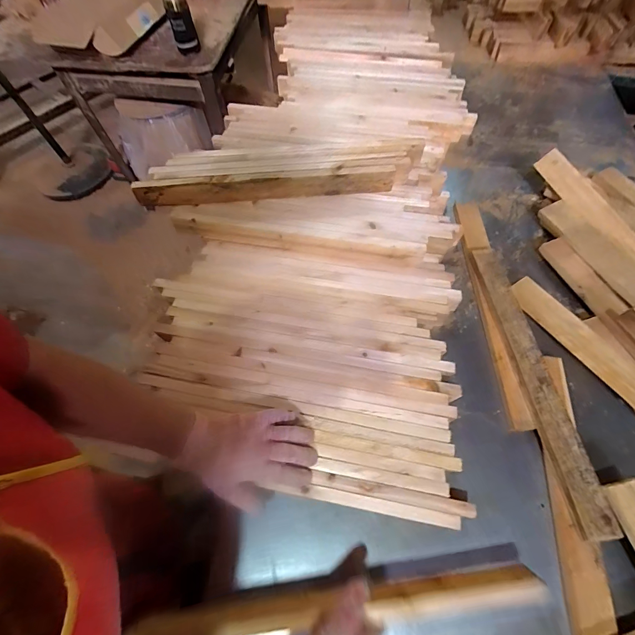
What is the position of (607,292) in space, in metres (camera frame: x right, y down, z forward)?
(0.554, -0.047, 0.618)

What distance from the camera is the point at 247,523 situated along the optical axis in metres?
0.499

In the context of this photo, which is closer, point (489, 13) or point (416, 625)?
point (416, 625)

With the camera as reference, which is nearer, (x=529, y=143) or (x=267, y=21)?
(x=529, y=143)

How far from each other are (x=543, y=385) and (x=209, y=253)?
660 mm

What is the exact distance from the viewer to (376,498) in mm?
459

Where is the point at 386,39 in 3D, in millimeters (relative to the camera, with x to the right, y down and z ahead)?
(225, -905, 1053)

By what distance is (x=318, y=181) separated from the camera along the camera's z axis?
0.634 m

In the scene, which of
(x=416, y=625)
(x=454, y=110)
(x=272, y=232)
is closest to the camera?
(x=416, y=625)

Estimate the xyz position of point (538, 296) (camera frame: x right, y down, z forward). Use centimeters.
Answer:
(41.8, -3.9, 61.3)

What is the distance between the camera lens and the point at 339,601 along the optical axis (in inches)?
14.96

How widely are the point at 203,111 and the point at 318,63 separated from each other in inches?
25.43

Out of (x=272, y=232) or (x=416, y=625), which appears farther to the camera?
(x=272, y=232)

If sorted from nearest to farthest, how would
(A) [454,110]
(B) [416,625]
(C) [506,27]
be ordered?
1. (B) [416,625]
2. (A) [454,110]
3. (C) [506,27]

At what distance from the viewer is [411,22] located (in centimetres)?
107.7

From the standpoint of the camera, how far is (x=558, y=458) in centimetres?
49.4

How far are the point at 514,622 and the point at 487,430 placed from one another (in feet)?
0.809

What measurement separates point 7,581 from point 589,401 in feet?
2.481

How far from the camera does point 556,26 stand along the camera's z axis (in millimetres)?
1015

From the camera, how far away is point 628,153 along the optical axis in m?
0.887

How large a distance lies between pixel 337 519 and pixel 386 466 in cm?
11.6

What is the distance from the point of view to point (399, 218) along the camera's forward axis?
63.1 cm

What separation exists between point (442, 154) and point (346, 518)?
0.752m
